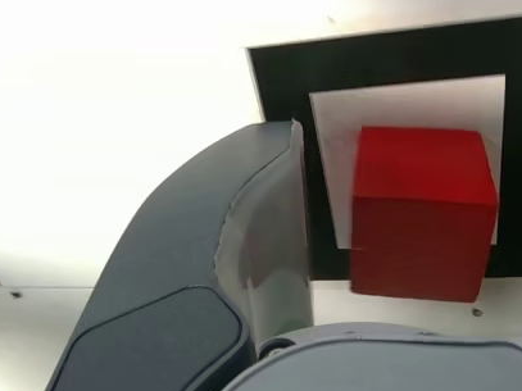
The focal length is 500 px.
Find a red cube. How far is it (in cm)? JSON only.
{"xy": [423, 198], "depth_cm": 13.8}
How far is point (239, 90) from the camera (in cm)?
17.1
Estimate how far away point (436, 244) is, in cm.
14.5
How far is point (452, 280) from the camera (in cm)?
15.2
